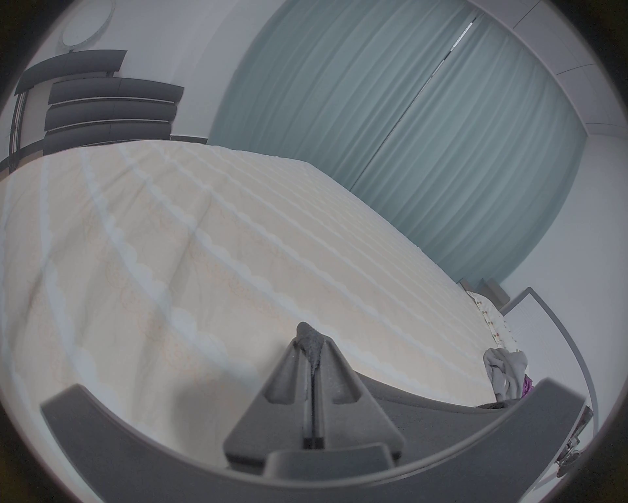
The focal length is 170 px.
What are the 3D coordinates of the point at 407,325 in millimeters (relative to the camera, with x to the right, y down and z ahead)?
(161, 126, 255)

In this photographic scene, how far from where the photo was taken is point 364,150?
114.6 centimetres

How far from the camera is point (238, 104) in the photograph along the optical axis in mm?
1298

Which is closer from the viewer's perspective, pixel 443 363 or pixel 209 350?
pixel 209 350

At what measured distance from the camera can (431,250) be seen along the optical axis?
4.143ft

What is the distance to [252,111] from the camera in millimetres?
1296

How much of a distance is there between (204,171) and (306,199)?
25.6cm

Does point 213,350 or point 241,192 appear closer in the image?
point 213,350

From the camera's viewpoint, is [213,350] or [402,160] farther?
[402,160]

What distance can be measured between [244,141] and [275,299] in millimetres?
1855

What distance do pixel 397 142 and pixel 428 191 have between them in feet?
1.405

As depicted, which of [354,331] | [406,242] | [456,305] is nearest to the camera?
[354,331]

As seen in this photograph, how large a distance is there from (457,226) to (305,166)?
1256mm

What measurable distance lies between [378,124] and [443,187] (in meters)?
0.670

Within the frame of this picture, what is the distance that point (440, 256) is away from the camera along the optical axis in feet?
4.125

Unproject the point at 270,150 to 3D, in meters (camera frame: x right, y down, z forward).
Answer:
(-0.392, -0.934, 1.400)

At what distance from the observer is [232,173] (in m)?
0.326

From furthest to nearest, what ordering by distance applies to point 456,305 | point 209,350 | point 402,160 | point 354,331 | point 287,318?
point 402,160 → point 456,305 → point 354,331 → point 287,318 → point 209,350

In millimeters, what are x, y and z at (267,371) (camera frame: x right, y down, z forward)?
(-35, 89, 108)

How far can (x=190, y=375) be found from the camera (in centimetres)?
7.8

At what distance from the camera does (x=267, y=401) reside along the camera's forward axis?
4.6cm

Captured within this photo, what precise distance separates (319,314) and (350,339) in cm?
4.5

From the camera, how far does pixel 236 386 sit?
0.293ft
